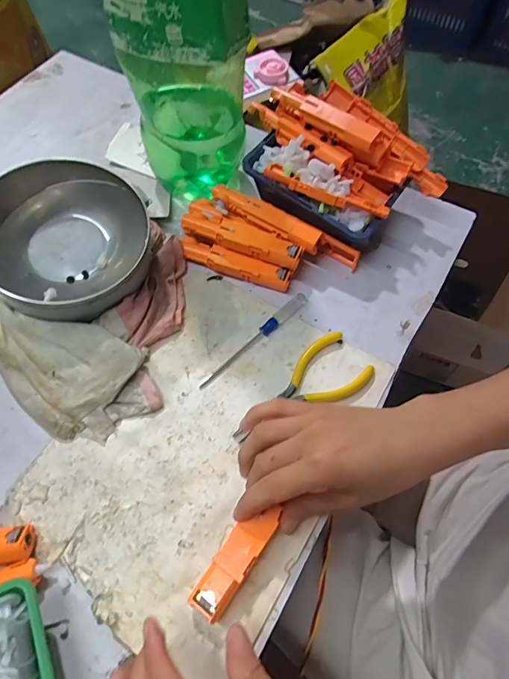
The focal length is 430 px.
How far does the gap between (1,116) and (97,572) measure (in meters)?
0.530

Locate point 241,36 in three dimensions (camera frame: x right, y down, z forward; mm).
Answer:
(-10, -235, 335)

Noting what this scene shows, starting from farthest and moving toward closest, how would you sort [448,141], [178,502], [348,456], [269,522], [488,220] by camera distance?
[448,141]
[488,220]
[178,502]
[269,522]
[348,456]

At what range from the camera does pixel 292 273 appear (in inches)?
15.94

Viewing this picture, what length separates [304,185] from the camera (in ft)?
1.284

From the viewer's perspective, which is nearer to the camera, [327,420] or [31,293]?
[327,420]

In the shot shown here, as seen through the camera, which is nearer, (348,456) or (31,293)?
(348,456)

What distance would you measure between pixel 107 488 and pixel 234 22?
0.362 metres

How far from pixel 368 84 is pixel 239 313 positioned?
0.341 metres

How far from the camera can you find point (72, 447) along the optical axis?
34.5cm

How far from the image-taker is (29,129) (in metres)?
0.519

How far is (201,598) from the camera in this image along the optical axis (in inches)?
10.92

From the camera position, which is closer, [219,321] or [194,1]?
[194,1]

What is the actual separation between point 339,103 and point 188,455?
358 mm

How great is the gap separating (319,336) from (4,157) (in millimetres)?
420

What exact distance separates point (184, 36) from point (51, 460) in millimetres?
339

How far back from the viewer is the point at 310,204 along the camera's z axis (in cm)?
39.7

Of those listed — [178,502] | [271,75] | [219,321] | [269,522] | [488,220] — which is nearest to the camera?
[269,522]

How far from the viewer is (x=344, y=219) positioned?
0.403 metres

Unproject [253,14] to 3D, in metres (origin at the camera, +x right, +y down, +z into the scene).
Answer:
(-0.004, -1.148, 1.525)

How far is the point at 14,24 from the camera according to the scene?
2.875 feet

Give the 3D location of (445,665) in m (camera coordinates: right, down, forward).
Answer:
(0.153, 0.261, 0.344)

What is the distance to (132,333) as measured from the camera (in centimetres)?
37.5
